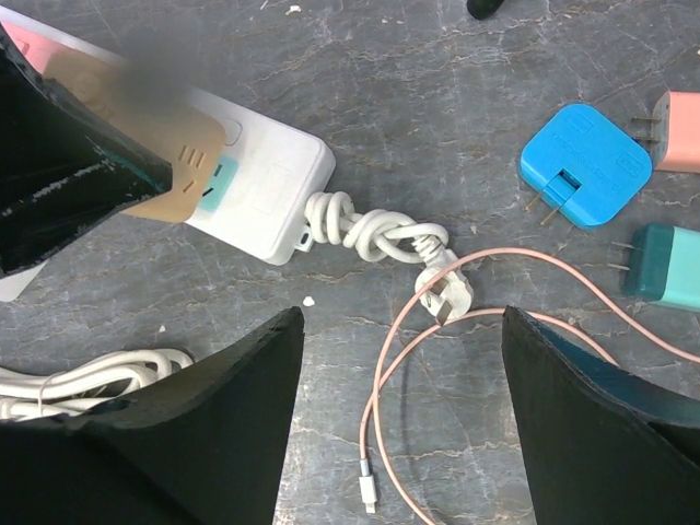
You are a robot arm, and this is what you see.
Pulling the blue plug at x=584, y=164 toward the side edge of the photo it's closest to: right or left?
right
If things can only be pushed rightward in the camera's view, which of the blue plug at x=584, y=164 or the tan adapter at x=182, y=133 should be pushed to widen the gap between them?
the blue plug
